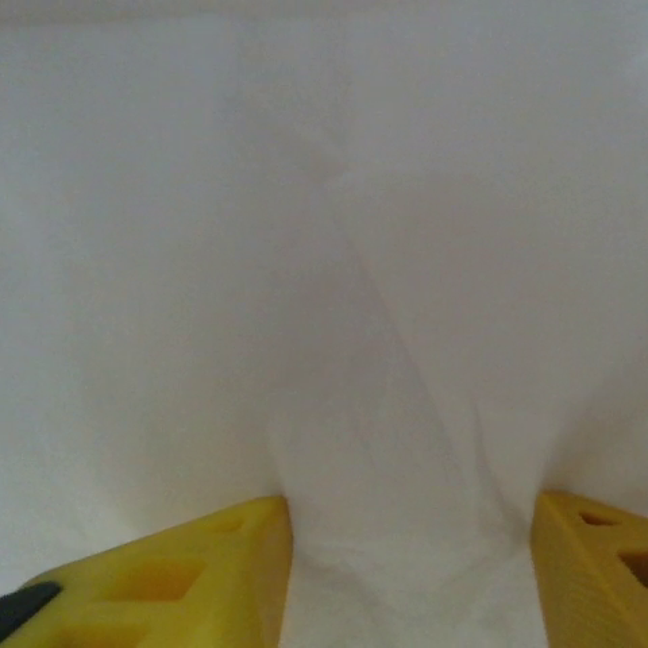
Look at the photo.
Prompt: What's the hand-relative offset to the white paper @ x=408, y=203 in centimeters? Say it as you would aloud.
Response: Zero centimetres left, five centimetres up, one centimetre forward

